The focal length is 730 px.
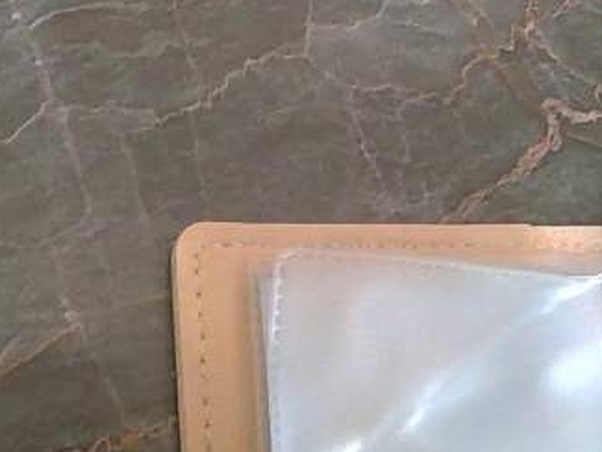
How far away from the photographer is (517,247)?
12.1 centimetres

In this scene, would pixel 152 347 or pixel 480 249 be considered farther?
pixel 480 249

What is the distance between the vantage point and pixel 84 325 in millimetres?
96

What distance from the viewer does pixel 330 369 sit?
0.104 m

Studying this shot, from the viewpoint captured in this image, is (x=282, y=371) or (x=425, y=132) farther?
(x=425, y=132)

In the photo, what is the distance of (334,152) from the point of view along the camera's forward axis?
11.5 centimetres

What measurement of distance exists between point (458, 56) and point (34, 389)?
0.287ft

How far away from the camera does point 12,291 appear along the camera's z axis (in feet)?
0.308

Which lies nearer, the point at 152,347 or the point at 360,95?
the point at 152,347

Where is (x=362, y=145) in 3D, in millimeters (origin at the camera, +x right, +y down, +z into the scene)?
(10, -13, 117)

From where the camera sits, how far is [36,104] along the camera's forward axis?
101 mm

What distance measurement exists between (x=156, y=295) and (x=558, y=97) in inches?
3.16

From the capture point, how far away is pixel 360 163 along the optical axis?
116mm

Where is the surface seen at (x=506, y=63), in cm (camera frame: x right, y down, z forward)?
(3.6, -2.8, 13.1)

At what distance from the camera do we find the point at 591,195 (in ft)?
0.427

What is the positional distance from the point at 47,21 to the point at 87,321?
0.146 feet

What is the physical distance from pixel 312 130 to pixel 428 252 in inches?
1.04

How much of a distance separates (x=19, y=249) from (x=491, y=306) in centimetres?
7.0

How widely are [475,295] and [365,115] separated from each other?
0.033 m

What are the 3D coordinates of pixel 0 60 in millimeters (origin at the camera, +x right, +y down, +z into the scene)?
(-43, -24, 101)

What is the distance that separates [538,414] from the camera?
0.362 ft
